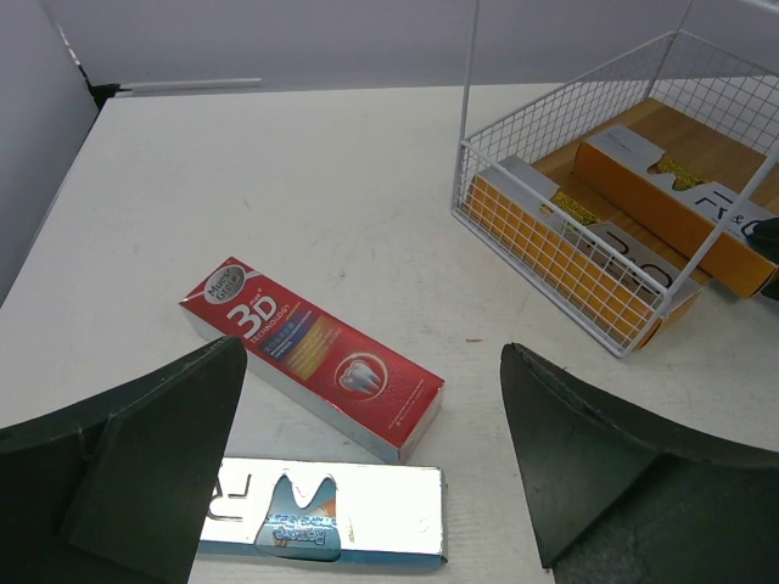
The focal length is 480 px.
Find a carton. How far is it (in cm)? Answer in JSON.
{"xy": [366, 389], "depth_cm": 30.5}
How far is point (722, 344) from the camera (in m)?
0.36
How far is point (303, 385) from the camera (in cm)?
30.8
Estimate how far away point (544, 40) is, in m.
0.58
